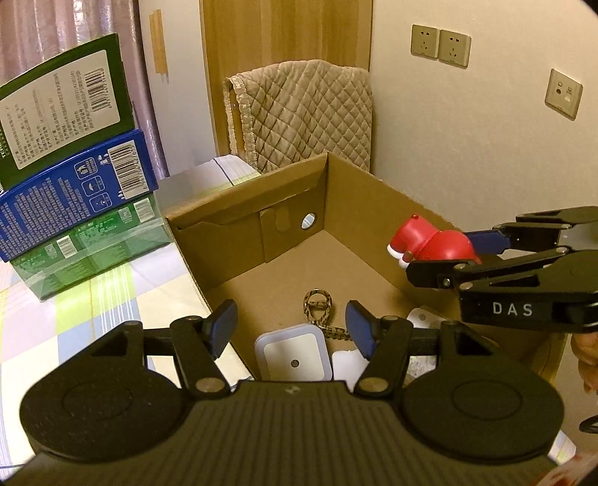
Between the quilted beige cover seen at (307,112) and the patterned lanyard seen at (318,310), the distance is 47.4 cm.
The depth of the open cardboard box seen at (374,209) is 31.5 cm.
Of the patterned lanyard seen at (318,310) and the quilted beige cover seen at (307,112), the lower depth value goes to the patterned lanyard.
